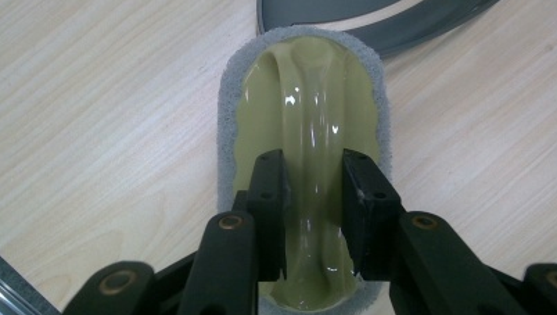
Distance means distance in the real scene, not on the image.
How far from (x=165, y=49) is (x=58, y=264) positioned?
0.557 ft

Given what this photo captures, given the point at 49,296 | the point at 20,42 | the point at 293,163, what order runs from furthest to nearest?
the point at 49,296 > the point at 20,42 > the point at 293,163

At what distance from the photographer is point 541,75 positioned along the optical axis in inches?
8.94

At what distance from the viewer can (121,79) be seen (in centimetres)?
20.5

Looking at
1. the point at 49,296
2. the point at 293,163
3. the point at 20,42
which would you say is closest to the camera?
the point at 293,163

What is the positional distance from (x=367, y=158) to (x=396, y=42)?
15.5 centimetres

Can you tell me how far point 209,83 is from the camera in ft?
0.687

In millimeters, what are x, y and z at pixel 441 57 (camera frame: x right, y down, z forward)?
(121, -74, 220)

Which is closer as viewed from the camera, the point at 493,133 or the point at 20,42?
the point at 20,42

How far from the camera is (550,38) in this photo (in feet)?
0.736

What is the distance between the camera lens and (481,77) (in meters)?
0.224

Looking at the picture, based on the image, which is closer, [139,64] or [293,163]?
[293,163]

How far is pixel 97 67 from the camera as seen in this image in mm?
203

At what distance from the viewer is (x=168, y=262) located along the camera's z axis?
0.222 meters

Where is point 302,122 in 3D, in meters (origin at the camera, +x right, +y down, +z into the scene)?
(0.008, -0.011, 0.096)

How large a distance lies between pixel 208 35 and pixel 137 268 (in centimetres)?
18.1

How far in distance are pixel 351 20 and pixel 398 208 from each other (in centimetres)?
17.7

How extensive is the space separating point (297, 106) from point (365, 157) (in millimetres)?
27

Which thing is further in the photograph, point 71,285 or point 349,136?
point 71,285

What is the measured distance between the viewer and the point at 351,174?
0.089 m

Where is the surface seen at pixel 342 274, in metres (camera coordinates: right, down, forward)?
(0.022, 0.039, 0.101)

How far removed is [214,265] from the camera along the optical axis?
2.29 inches

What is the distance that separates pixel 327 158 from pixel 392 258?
0.035 meters
